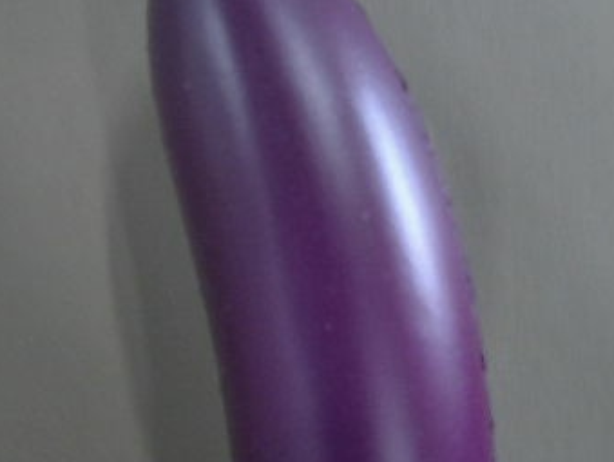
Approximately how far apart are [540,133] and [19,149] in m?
0.105

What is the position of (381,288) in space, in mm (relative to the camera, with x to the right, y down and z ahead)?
(9, 7, 107)

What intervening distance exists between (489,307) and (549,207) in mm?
24

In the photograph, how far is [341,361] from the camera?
0.349 feet

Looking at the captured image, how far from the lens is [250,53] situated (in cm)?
11.6

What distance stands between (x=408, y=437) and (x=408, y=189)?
0.106ft

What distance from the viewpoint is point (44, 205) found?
6.64 inches

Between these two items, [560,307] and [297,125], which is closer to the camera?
[297,125]

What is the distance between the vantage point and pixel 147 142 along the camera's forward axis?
6.70 inches

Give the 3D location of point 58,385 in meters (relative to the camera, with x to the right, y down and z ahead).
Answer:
(-0.049, 0.031, 0.167)

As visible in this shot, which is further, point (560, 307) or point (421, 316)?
point (560, 307)

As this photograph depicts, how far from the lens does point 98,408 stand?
167 mm

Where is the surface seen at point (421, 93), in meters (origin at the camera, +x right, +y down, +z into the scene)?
(0.023, -0.028, 0.173)

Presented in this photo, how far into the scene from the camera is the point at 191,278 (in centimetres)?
16.9

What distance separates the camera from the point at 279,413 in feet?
0.360

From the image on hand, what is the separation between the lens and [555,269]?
0.172 meters

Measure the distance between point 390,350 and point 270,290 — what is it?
1.8 cm

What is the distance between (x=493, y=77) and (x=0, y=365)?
0.377 feet

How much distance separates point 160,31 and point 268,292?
0.147ft

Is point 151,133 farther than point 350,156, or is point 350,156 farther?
point 151,133

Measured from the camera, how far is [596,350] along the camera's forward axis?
0.171 m
